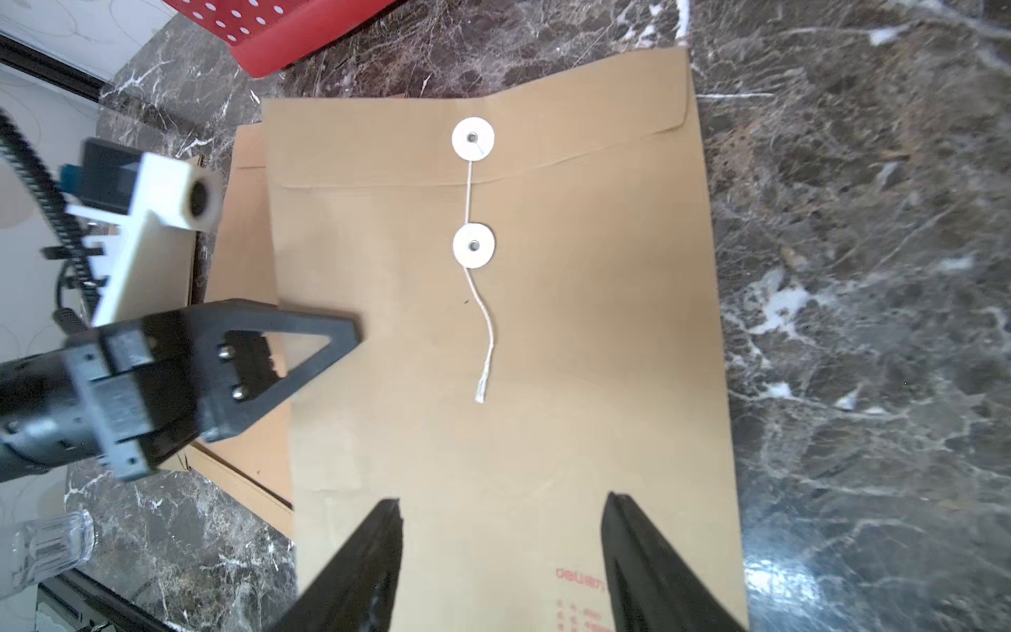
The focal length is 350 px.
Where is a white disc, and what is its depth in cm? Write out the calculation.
Pixel: (472, 132)
Endpoints: (451, 139), (494, 139)
Apparent span = 494 − 451 = 43 px
Actual span ≈ 2.8 cm
Depth = focal length × actual span ÷ apparent span = 350 × 2.8 ÷ 43 = 22.8 cm
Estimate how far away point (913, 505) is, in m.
0.13
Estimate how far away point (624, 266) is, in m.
0.18
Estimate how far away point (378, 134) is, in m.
0.23
